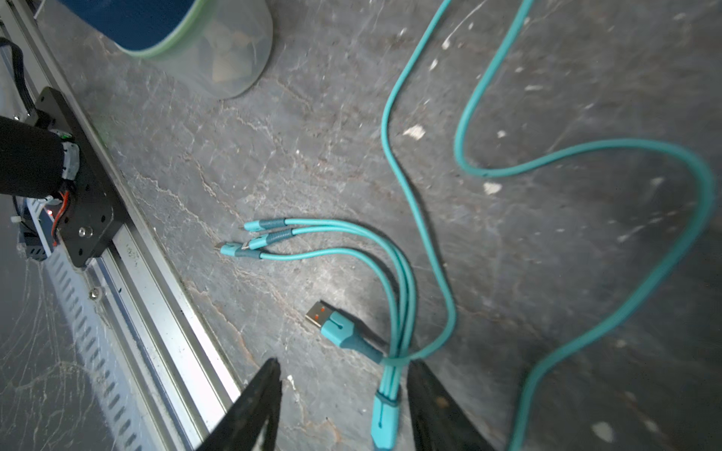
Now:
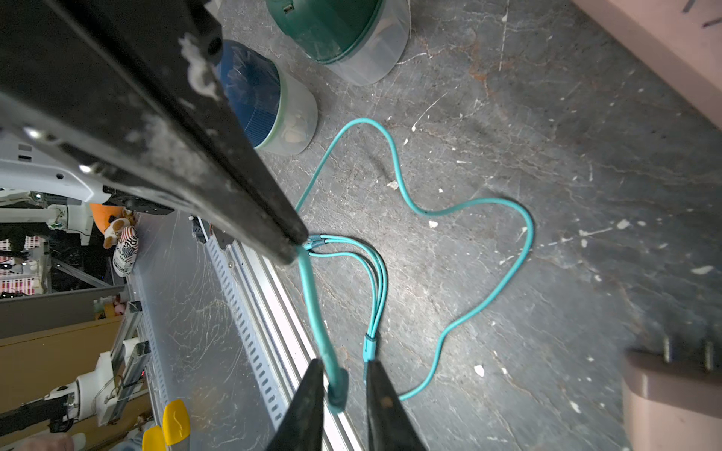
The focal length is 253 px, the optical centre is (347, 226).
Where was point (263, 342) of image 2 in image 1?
[158, 434]
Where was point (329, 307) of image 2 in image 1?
[297, 351]
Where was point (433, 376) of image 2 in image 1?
out of view
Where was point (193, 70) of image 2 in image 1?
moved
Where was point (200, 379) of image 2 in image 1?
out of view
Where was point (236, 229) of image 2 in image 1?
moved
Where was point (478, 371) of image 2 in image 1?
[601, 434]
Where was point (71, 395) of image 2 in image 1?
out of view
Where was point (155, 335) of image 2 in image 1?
out of view
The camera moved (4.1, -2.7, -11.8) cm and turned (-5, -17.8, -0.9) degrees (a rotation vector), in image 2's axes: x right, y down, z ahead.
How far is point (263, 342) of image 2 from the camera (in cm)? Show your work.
Same point in image 1: (158, 434)
Lens distortion: small, but non-square pixels can throw off triangulation
Depth by eye ≈ 35.9 cm
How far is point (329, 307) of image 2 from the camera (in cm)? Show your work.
Same point in image 1: (297, 351)
Lens distortion: small, but non-square pixels can throw off triangulation
Depth by eye ≈ 29.1 cm
